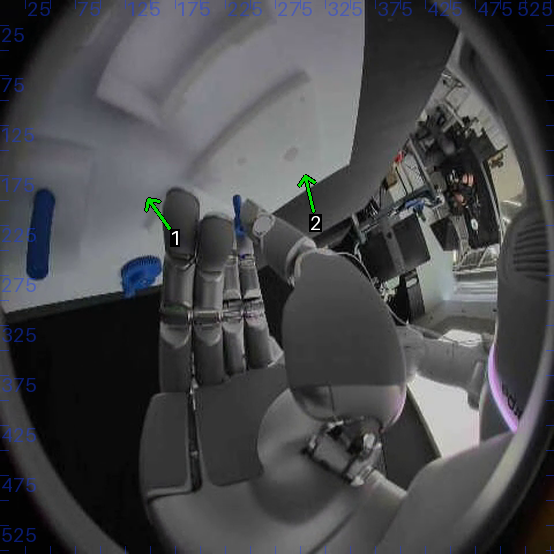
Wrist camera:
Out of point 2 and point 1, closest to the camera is point 1.
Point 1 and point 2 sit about 7.1 inches from each other.
